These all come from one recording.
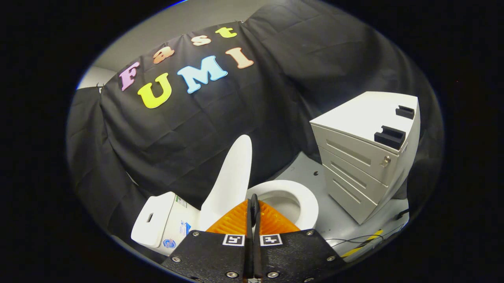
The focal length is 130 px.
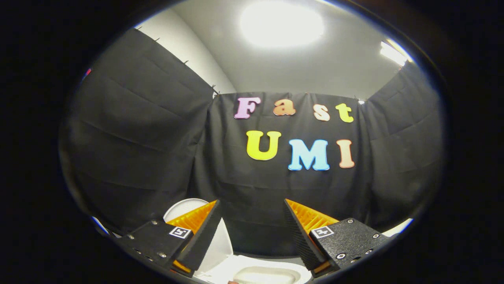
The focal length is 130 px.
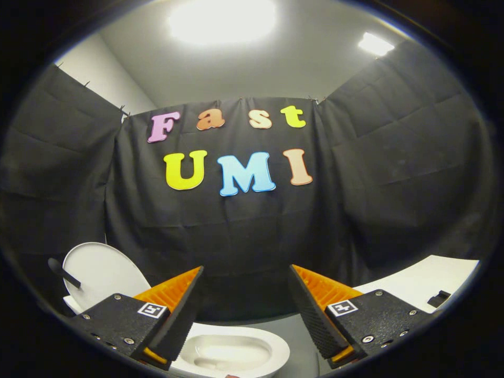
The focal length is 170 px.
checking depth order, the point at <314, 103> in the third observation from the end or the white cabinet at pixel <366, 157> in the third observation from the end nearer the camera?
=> the white cabinet at pixel <366, 157> in the third observation from the end
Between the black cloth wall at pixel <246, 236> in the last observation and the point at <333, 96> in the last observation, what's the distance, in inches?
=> 56.8 inches
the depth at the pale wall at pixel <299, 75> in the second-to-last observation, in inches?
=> 82.4 inches
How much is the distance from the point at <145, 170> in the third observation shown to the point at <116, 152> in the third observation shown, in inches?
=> 14.6 inches
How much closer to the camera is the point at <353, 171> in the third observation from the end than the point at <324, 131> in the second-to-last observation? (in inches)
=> 30.3 inches
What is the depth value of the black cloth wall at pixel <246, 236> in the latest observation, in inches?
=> 39.9 inches
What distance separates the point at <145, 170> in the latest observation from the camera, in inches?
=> 41.7 inches
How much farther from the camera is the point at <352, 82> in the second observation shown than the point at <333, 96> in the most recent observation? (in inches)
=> 23.8 inches
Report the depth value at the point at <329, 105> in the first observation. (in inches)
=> 32.4 inches
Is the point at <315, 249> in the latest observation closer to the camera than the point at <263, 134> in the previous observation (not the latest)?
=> yes
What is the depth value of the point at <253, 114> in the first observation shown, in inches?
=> 41.8 inches
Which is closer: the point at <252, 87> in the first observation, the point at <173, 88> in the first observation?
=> the point at <173, 88> in the first observation
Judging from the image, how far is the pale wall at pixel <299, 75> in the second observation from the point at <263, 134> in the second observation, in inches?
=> 76.0 inches
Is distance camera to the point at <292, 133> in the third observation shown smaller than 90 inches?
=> yes
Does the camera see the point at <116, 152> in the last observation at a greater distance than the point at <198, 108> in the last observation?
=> no
